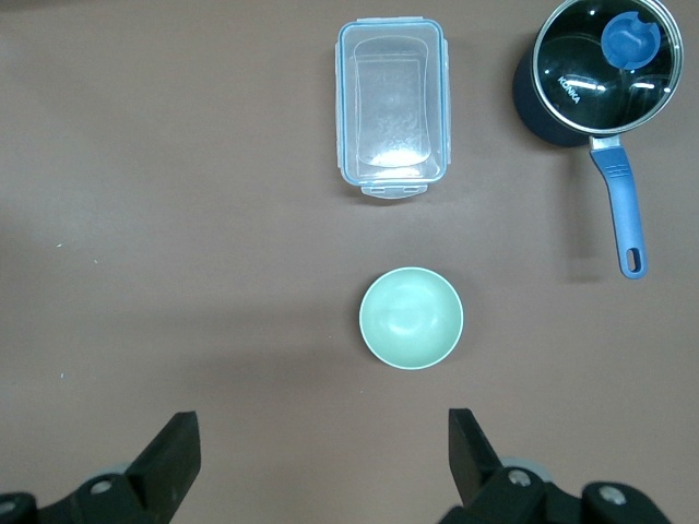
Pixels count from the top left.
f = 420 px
> How far away does the green bowl sit from the point where this was shot?
58.4 cm
> Do you know how wide the green bowl is?
13.6 cm
